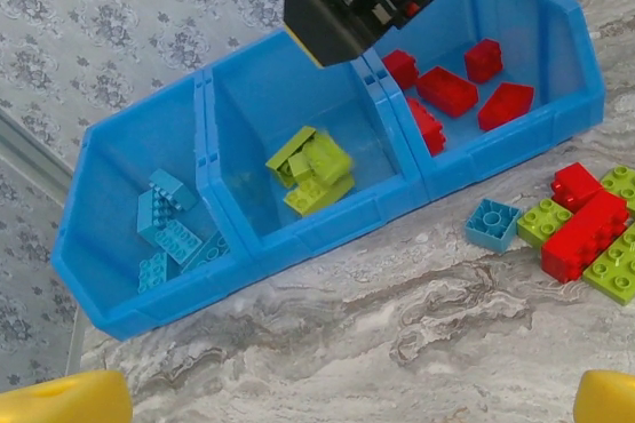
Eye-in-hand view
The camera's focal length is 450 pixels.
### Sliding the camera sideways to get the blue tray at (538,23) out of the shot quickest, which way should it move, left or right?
left

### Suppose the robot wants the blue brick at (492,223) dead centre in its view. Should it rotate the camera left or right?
right

